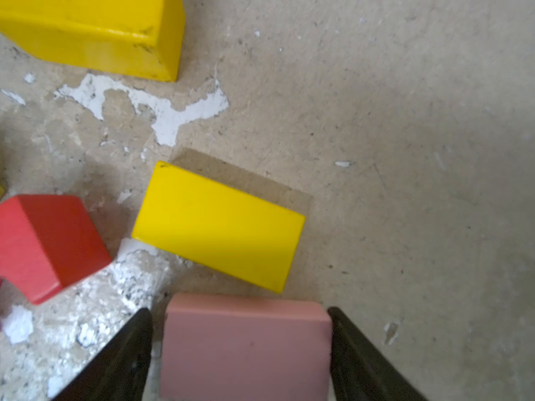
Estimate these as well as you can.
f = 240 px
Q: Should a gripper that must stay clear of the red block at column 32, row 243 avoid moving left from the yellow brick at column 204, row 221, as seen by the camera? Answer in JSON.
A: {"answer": "yes"}
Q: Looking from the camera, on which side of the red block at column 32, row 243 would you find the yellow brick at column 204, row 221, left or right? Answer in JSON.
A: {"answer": "right"}
